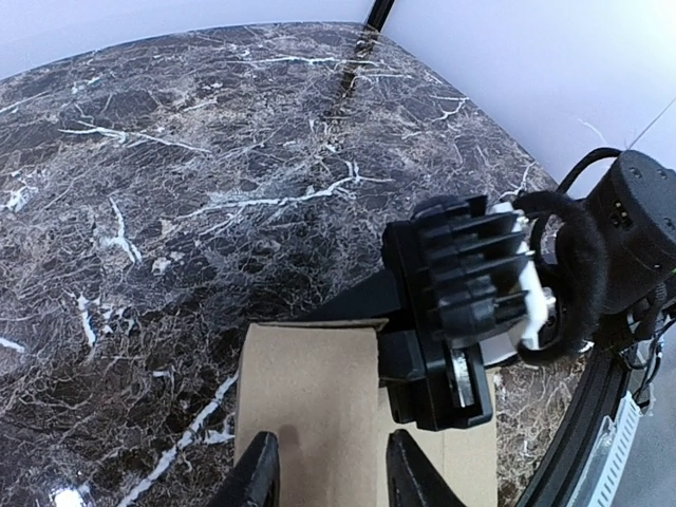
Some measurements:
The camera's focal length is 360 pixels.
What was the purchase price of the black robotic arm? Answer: The photo cannot show that.
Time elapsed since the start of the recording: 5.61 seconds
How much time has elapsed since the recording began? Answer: 5.61 seconds.
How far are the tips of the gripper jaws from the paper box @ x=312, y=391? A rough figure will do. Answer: 3 cm
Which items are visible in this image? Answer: The image shows brown cardboard, black robotic gripper parts, cables, and a dark marbled surface with white veins.
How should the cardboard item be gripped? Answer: Gently, to avoid crushing it.
